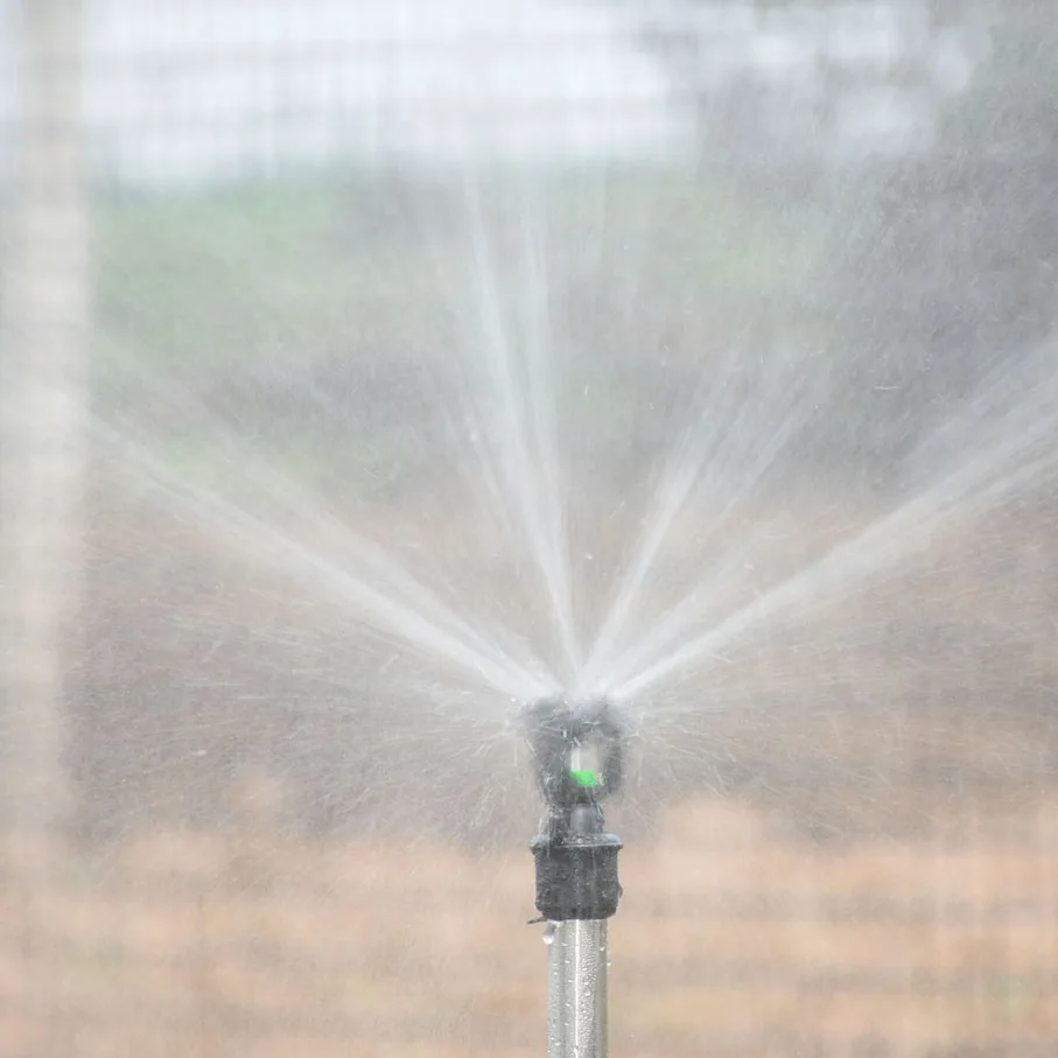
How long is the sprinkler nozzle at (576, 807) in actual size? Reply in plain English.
7.3 cm.

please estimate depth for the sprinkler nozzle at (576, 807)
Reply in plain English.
I'd estimate 78.0 cm.

